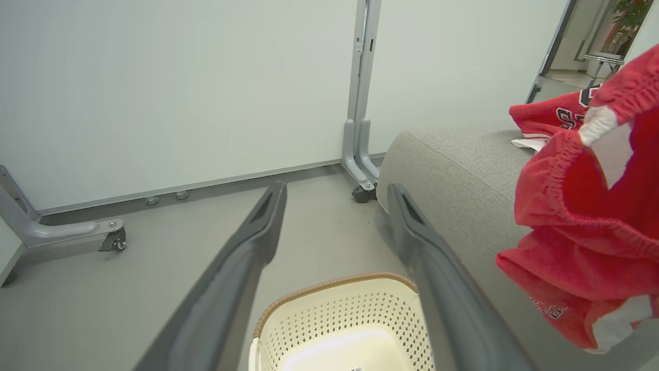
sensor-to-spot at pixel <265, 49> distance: 68.3cm
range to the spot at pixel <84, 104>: 57.4cm
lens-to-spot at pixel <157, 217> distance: 76.5cm
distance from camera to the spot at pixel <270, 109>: 77.1cm
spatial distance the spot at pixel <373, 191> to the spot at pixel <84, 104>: 82.8cm
